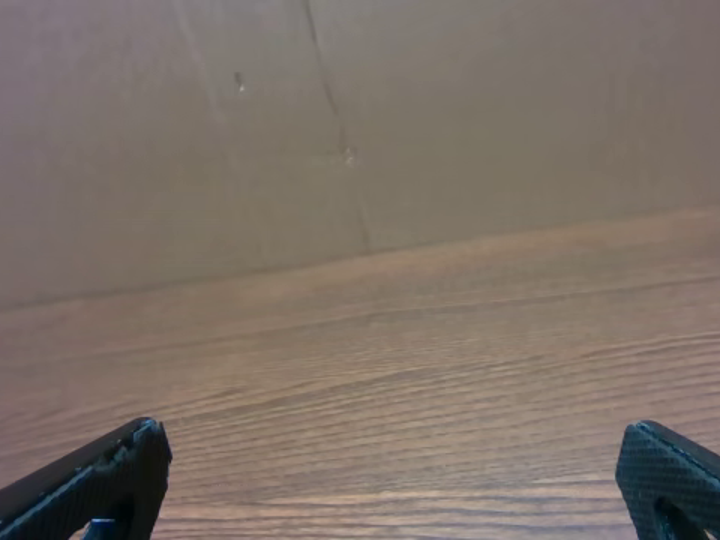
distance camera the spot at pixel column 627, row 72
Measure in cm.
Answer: 50.1
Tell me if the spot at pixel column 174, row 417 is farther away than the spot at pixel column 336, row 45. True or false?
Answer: false
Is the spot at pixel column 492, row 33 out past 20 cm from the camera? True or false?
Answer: true
